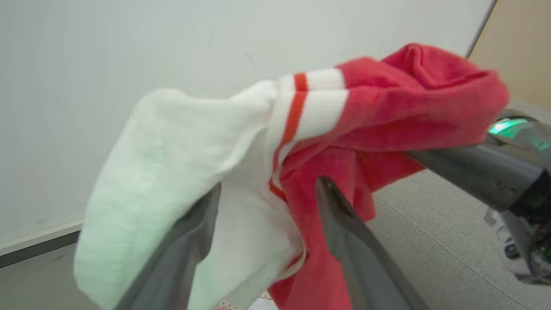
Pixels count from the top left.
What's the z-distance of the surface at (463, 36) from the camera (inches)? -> 51.3 in
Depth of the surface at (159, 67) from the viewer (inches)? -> 21.4 in
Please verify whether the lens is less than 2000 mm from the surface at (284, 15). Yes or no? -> yes
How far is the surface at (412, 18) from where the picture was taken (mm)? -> 982 mm
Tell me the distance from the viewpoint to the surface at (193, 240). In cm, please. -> 7.7 cm
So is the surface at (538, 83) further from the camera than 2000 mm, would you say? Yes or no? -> no
